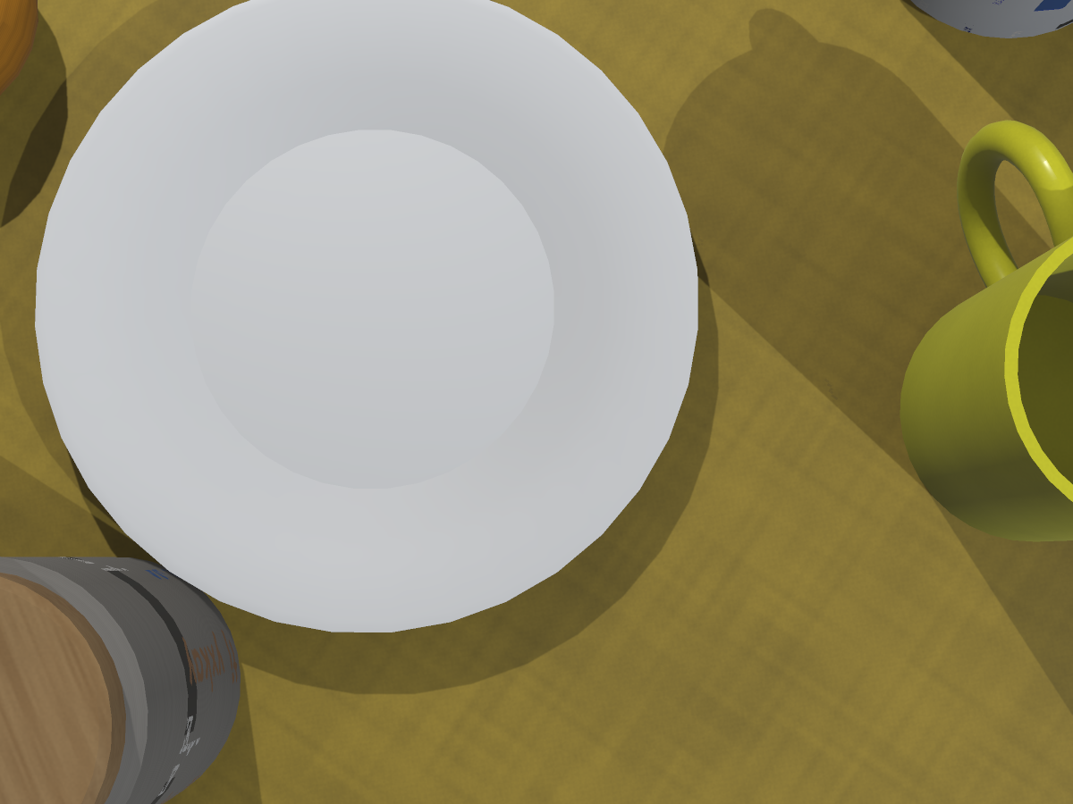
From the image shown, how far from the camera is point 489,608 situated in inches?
17.68

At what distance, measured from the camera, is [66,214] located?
1.448ft

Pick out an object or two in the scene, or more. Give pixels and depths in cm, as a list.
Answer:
- mug (978, 359): 37.6 cm

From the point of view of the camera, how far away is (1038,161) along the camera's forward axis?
1.227ft

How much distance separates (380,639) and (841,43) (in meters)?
0.221

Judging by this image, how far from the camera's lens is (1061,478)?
0.351 m

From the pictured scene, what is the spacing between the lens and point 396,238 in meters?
0.456

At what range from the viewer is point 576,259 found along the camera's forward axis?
0.452m

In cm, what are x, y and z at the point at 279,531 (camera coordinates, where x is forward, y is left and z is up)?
(44.0, 7.2, -3.6)

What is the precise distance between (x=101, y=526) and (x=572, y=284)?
15.2cm

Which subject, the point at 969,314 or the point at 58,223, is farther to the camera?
the point at 58,223

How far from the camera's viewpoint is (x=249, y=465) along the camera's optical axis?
1.466 ft

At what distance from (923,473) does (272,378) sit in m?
0.188

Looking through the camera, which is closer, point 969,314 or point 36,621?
point 36,621

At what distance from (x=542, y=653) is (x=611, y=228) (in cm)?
12.3

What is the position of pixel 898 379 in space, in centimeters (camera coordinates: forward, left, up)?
(45.6, -10.5, 0.7)

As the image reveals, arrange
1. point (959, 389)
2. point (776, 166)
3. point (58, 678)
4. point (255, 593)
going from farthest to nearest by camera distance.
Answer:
point (776, 166), point (255, 593), point (959, 389), point (58, 678)

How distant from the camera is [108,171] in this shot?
0.445 metres
